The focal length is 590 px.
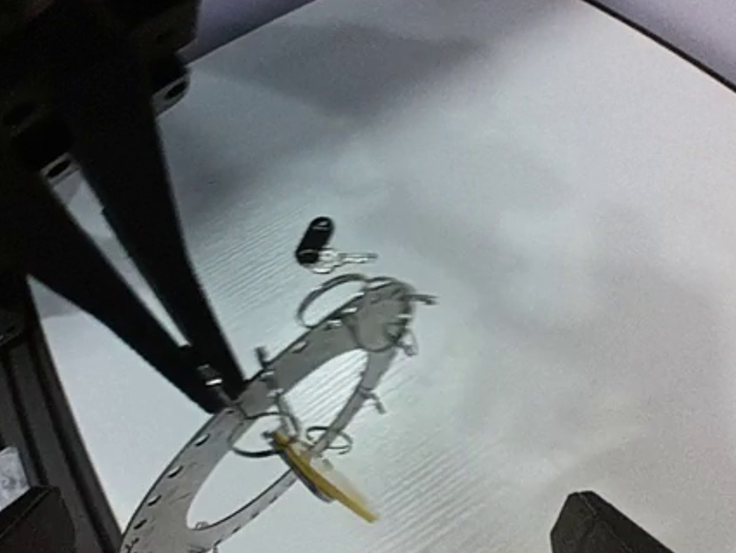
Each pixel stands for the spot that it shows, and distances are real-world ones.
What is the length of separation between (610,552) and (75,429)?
43.3 cm

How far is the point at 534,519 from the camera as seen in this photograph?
13.75 inches

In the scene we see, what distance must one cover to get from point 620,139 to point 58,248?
0.528 metres

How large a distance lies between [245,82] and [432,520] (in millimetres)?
491

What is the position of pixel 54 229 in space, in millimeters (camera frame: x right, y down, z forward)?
(-55, -8, 95)

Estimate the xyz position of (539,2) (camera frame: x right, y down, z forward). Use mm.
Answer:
(217, -329, 654)

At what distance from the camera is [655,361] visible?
0.396m

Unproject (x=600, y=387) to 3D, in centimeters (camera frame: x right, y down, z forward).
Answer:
(16.3, 7.9, 39.2)

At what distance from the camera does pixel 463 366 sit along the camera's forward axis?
0.415 meters

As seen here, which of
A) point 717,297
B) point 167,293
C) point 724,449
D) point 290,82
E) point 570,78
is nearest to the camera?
point 167,293

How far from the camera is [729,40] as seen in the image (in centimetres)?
54.0

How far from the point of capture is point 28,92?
9.1 cm

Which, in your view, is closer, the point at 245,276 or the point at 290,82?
the point at 245,276

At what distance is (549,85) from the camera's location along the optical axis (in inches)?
22.34

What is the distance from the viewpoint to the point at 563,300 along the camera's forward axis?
0.433 metres

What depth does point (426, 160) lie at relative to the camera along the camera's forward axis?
52.7cm

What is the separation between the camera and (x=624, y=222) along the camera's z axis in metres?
0.465

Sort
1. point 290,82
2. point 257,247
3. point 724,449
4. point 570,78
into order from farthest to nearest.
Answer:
1. point 290,82
2. point 570,78
3. point 257,247
4. point 724,449

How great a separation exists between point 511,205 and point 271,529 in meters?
0.316

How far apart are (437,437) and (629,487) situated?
5.33 inches

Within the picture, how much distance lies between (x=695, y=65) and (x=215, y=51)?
577 millimetres

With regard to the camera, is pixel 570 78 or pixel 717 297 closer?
pixel 717 297

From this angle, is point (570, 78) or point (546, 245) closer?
point (546, 245)
